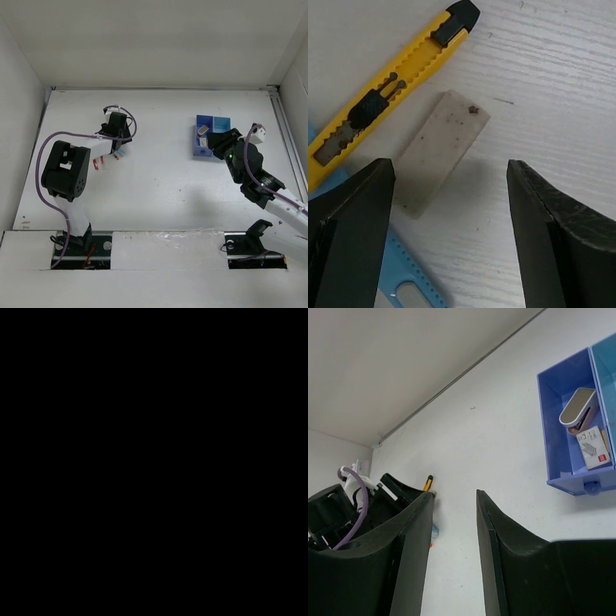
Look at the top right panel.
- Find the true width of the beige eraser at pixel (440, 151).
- 2.3 centimeters
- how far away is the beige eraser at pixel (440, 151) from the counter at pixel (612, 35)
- 9.7 centimeters
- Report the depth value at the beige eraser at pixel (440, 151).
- 16.5 centimeters
